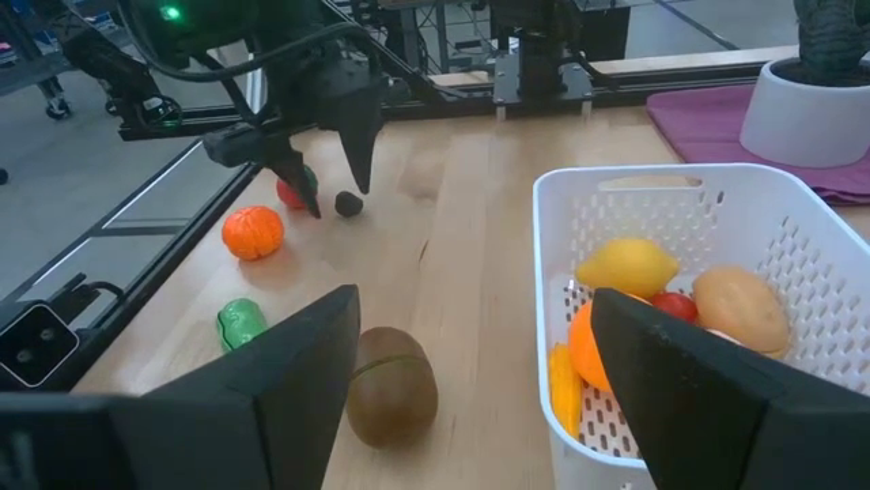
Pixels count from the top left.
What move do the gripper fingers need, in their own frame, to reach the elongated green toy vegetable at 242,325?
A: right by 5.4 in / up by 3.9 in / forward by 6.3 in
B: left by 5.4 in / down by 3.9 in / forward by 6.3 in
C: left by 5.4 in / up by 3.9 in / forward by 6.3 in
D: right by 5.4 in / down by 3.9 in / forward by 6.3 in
B: left by 5.4 in / down by 3.9 in / forward by 6.3 in
